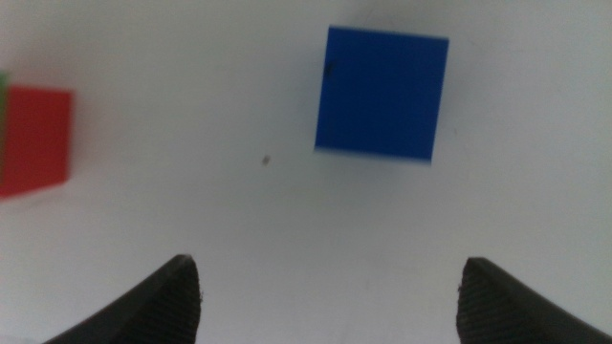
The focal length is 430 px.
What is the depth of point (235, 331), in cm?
25.3
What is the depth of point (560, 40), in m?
0.21
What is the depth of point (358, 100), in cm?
17.2
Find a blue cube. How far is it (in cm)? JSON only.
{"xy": [383, 71], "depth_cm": 17.0}
